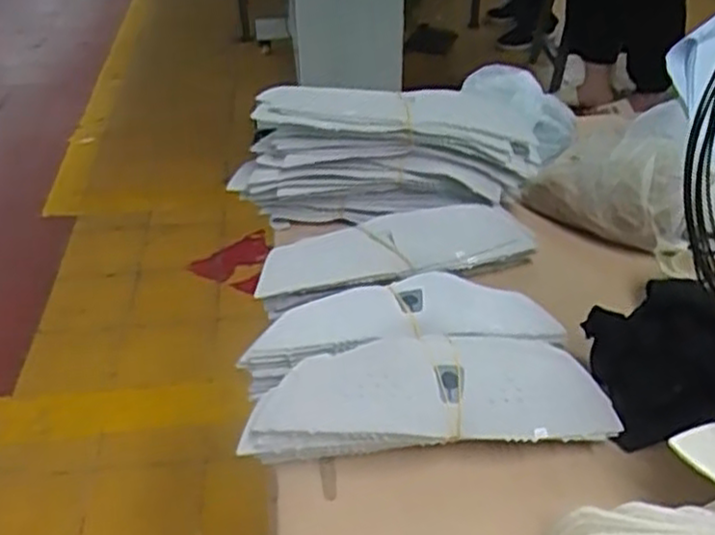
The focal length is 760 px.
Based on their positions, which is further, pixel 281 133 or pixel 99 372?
pixel 99 372

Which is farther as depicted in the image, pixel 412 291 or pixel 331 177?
pixel 331 177

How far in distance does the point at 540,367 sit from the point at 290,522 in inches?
6.88

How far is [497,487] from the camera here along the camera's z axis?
0.431 meters

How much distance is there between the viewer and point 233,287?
1.754m

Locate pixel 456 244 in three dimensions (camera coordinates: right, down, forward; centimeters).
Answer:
(7.4, -1.7, 56.8)

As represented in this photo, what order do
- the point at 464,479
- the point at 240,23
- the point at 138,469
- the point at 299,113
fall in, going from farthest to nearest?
the point at 240,23
the point at 138,469
the point at 299,113
the point at 464,479

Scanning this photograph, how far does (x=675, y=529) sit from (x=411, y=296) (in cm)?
21.0

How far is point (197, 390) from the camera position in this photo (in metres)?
1.537

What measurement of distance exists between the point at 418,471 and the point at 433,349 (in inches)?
2.83

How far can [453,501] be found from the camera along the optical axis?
427 mm

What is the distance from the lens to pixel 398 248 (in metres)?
0.568

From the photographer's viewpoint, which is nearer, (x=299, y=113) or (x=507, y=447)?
(x=507, y=447)

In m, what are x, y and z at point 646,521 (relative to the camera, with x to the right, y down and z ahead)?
(0.141, 0.124, 0.369)

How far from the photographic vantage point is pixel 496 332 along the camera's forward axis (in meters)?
0.481

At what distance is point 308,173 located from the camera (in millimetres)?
607

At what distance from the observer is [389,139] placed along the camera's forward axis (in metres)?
0.587

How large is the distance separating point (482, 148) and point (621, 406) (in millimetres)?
229

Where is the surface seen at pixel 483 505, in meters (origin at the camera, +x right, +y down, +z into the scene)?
(0.070, 0.134, 0.424)

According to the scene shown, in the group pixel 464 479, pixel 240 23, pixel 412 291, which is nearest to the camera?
pixel 464 479

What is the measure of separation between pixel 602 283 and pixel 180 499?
95.2cm

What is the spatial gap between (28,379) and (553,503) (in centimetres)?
134.9

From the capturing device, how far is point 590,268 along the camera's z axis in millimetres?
604
